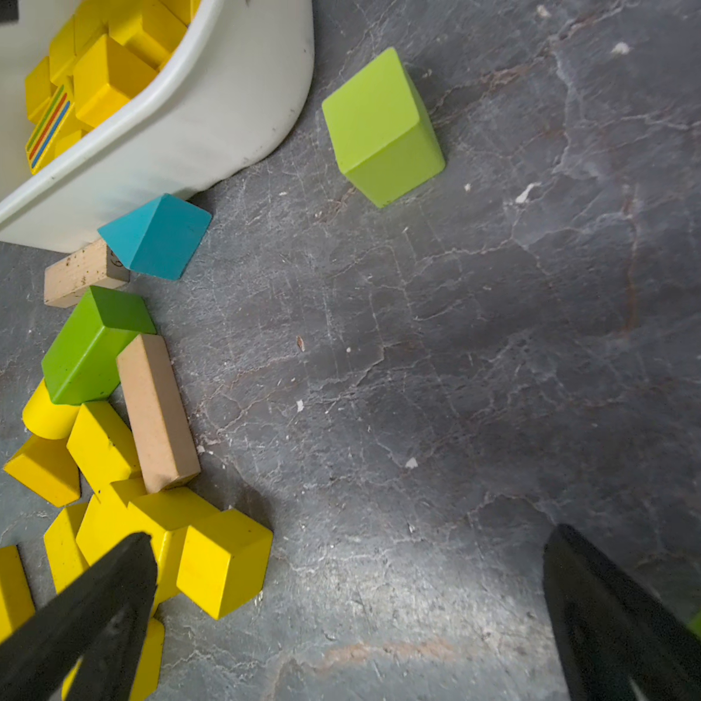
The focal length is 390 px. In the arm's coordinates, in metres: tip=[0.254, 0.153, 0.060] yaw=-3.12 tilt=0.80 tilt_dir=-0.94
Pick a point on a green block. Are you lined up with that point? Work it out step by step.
Green block: pixel (378, 122)
Spot straight below the gripper: (420, 514)
Error right in the picture ≈ 0.002 m
Error up in the picture ≈ 0.121 m
Picture right, in the arm's axes = (cos(yaw), sin(yaw)) = (cos(-3.12), sin(-3.12)) = (-1.000, -0.022)
Picture up, in the arm's axes = (-sin(yaw), cos(yaw)) = (0.022, -1.000)
Move = error right × picture right + error up × picture up = 0.002 × (-1.000, -0.022) + 0.121 × (0.022, -1.000) = (0.001, -0.121) m
Target = tip + move = (0.254, 0.153) + (0.001, -0.121) = (0.255, 0.032) m
Distance to move = √(0.001² + (-0.121)²) = 0.121 m
Lined up (within 0.02 m)? 0.121 ≥ 0.02, so no
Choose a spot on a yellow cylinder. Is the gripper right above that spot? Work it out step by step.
Yellow cylinder: pixel (47, 417)
Spot straight below the gripper: (420, 514)
Error right in the picture ≈ -0.212 m
Error up in the picture ≈ 0.030 m
Picture right, in the arm's axes = (cos(yaw), sin(yaw)) = (cos(-3.12), sin(-3.12)) = (-1.000, -0.022)
Picture up, in the arm's axes = (-sin(yaw), cos(yaw)) = (0.022, -1.000)
Move = error right × picture right + error up × picture up = -0.212 × (-1.000, -0.022) + 0.030 × (0.022, -1.000) = (0.213, -0.025) m
Target = tip + move = (0.254, 0.153) + (0.213, -0.025) = (0.467, 0.128) m
Distance to move = √(0.213² + (-0.025)²) = 0.214 m
Lined up (within 0.02 m)? 0.214 ≥ 0.02, so no
